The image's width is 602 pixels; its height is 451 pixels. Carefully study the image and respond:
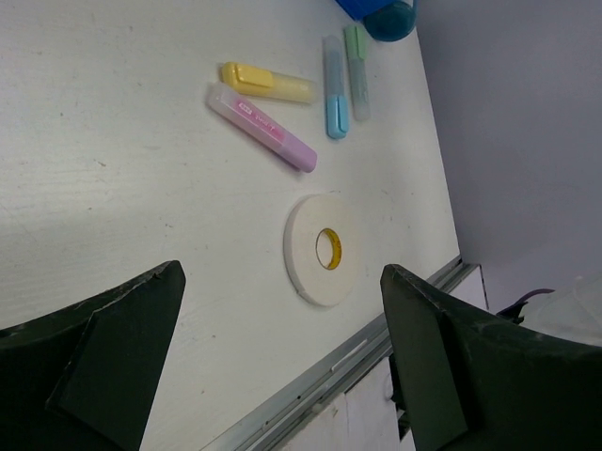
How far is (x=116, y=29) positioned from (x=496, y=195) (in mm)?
663

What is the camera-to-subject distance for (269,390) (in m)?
0.303

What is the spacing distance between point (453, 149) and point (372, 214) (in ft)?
1.160

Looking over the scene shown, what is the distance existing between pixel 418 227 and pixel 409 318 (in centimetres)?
46.1

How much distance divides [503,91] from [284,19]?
45.8 centimetres

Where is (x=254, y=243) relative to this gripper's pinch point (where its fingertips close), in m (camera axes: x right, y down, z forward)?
(-0.027, -0.005, 0.158)

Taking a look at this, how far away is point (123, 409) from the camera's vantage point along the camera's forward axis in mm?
101

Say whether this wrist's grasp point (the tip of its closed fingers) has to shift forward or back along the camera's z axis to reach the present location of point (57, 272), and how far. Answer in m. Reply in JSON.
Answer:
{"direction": "forward", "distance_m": 0.051}

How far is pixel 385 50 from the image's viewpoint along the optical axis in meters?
0.534

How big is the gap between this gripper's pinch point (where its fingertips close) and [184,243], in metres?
0.132

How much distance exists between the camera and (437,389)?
0.091 meters

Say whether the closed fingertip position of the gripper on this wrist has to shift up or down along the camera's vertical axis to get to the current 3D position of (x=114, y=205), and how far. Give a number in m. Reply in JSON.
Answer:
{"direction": "up", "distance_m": 0.031}

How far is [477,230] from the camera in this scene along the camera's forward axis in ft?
2.346

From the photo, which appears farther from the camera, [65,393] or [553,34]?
[553,34]

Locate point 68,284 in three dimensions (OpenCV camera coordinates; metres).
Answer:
(-0.125, 0.031, 0.203)

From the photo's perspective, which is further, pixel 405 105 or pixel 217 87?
pixel 405 105

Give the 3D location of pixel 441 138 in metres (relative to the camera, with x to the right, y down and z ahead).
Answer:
(0.287, -0.176, 0.713)

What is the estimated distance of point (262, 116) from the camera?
0.311 meters

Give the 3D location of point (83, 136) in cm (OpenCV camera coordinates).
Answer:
(-12.5, -5.5, 21.7)

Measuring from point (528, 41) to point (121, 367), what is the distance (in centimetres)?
74.3

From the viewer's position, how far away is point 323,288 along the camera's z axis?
355 millimetres

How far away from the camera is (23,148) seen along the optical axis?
0.638 ft

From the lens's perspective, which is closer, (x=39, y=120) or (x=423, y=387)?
(x=423, y=387)

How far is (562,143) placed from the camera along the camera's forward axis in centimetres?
60.1

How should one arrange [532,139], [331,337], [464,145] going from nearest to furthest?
[331,337] → [532,139] → [464,145]

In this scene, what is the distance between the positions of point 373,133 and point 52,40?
36.4cm

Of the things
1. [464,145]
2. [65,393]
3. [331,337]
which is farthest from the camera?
[464,145]
